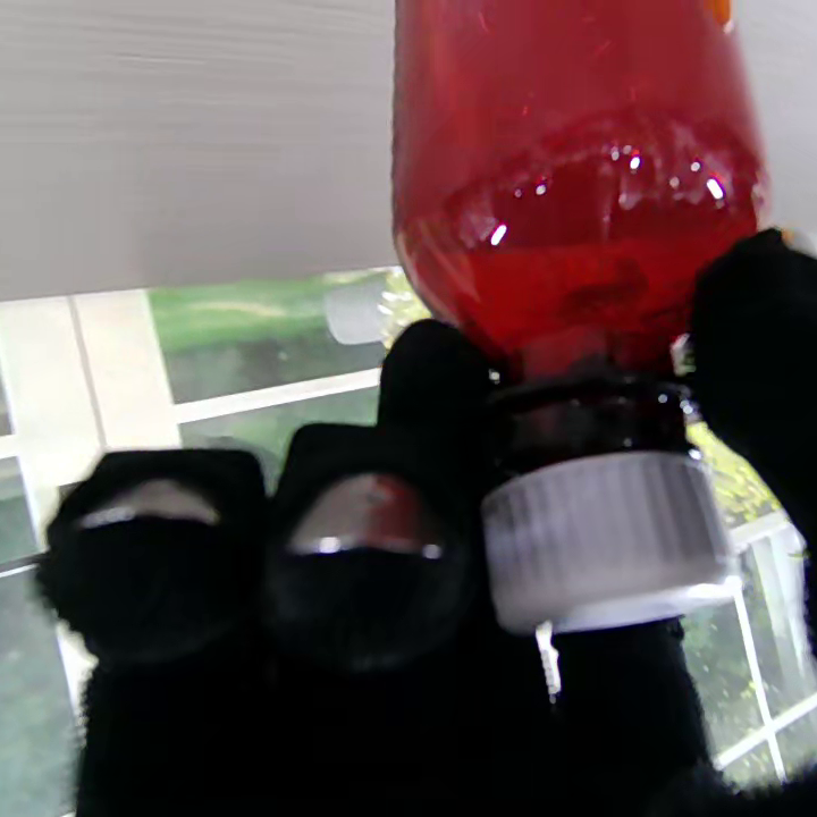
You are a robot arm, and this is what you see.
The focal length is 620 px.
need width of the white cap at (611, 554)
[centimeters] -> ~2.0 centimeters
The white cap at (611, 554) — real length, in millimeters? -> ~29 millimeters
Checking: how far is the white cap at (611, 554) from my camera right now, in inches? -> ~2.8 inches
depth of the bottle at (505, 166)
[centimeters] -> ~8.1 centimeters
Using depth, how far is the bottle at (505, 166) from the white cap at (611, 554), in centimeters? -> ~5.1 centimeters
